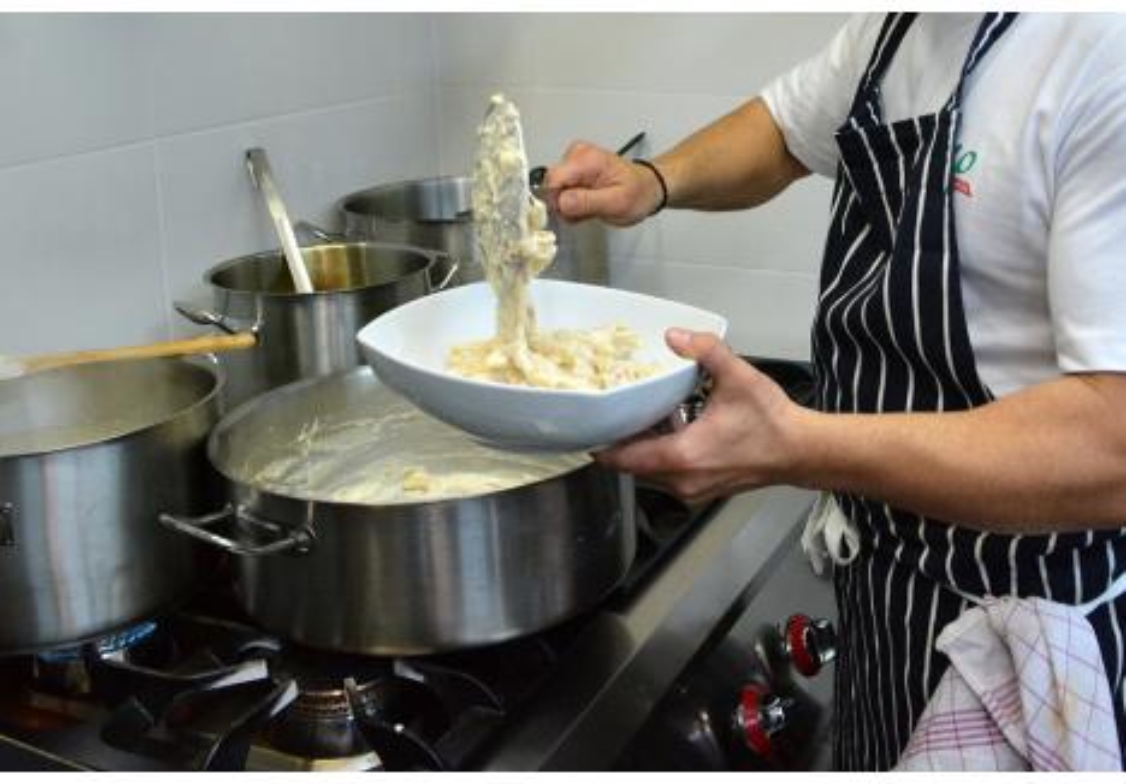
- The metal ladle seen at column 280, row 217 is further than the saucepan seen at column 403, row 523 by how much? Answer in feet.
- 1.7 feet
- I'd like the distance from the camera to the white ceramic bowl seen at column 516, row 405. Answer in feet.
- 4.9 feet
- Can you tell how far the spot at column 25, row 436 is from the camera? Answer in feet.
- 6.2 feet
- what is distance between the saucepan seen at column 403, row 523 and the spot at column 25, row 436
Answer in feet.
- 1.6 feet
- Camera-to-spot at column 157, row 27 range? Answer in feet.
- 6.8 feet
